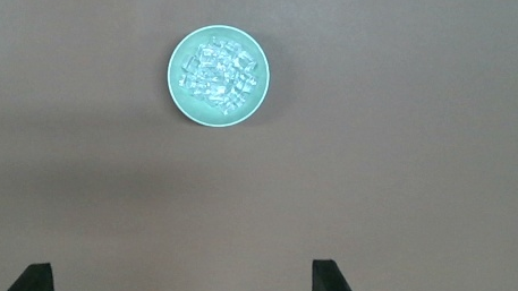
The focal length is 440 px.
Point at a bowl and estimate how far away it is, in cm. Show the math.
Pixel: (198, 108)
Edge pixels: (168, 75), (269, 75)
Apparent size = 269 - 168 = 101 px
Physical size ~ 13.8 cm
Distance from the camera = focal length * physical size / apparent size = 440 * 13.8 / 101 = 60.1 cm
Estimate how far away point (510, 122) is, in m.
0.641
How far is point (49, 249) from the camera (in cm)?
67.4
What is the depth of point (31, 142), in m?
0.650
